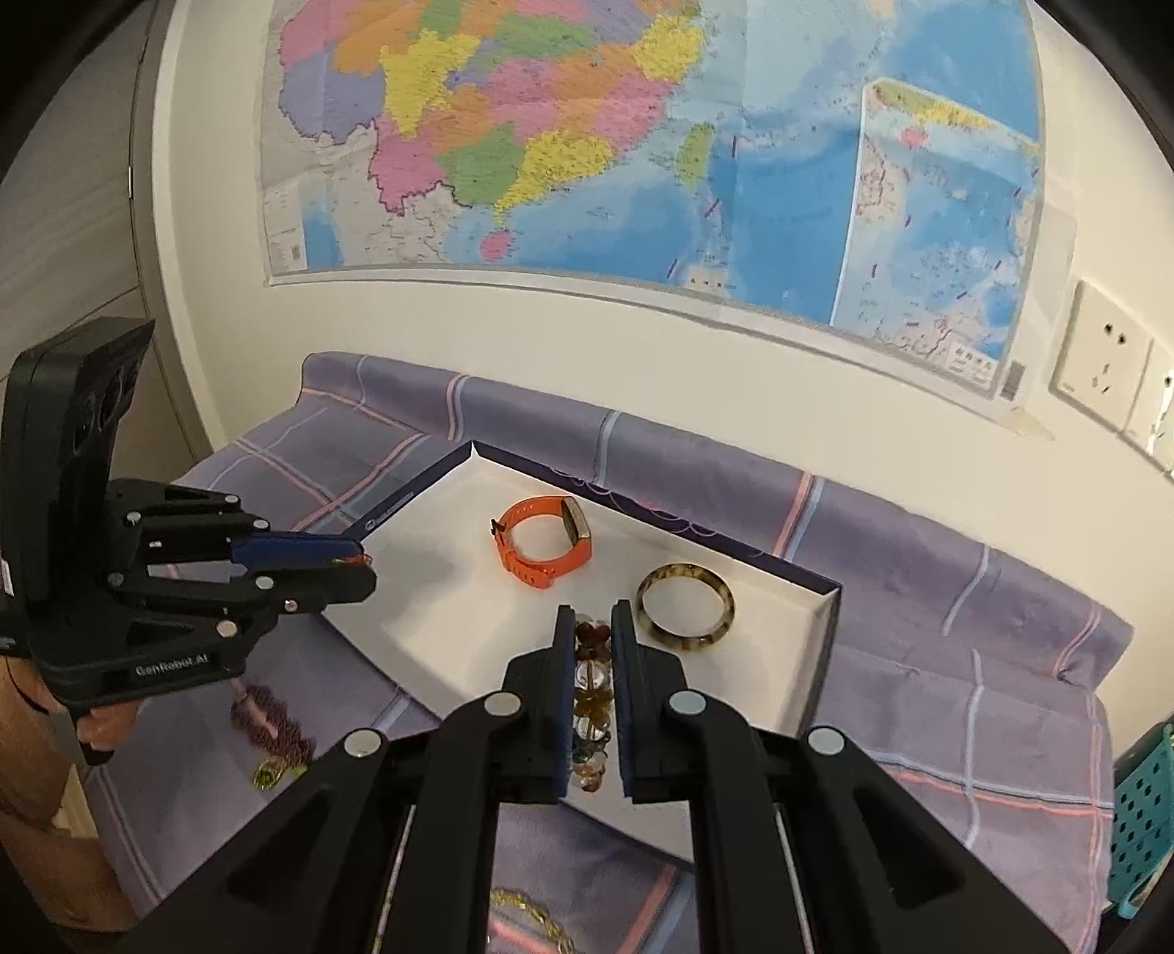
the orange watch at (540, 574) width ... 0.060 m
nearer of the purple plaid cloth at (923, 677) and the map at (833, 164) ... the map
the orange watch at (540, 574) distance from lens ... 0.271 m
